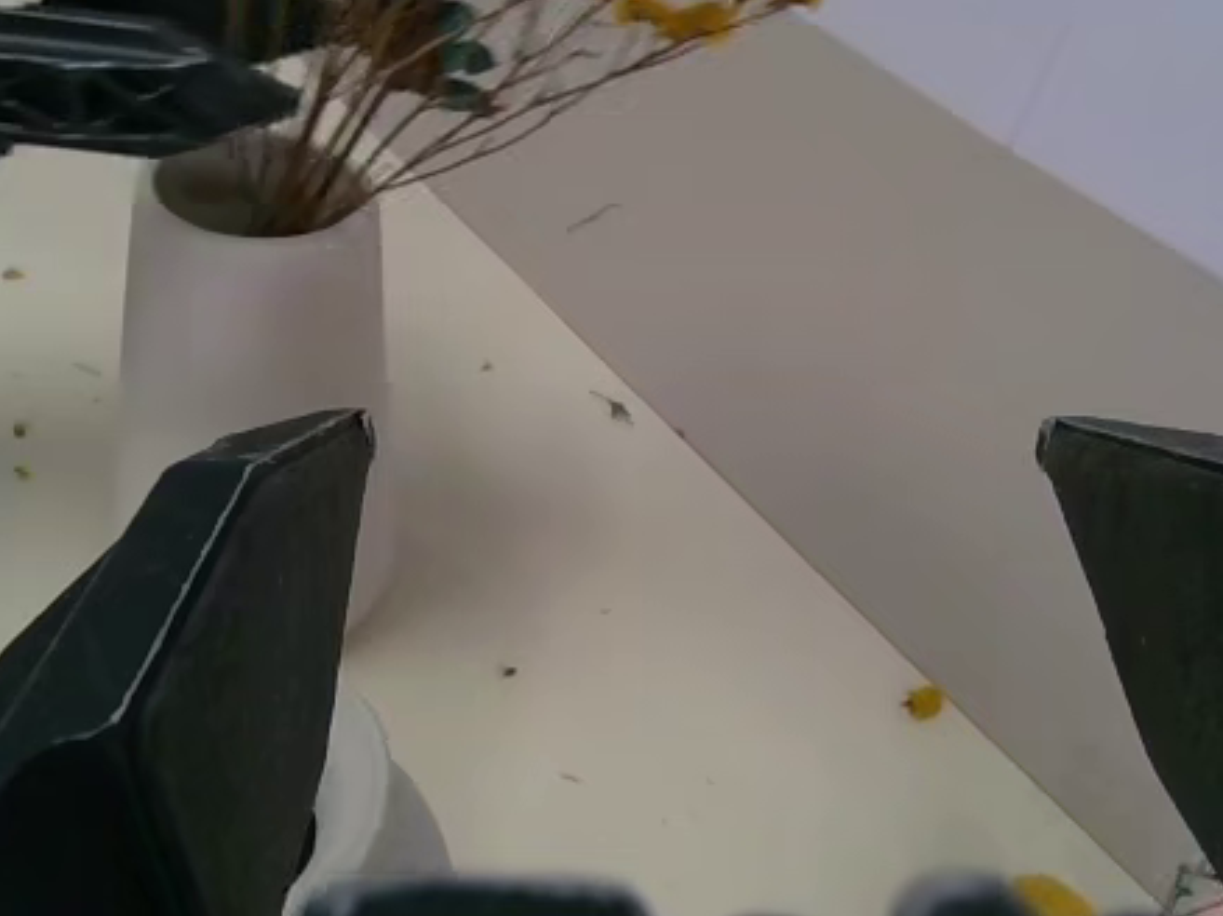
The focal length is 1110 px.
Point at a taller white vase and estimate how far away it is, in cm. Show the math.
Position in the image: (252, 330)
Edge pixels: (121, 388), (386, 388)
Size in pixels = 386 − 121 = 265 px
Actual size ≈ 6.7 cm
Depth = focal length × actual size ÷ size in pixels = 1110 × 6.7 ÷ 265 = 28.1 cm
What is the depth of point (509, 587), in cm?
37.5
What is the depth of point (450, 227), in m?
0.532
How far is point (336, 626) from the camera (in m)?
0.093
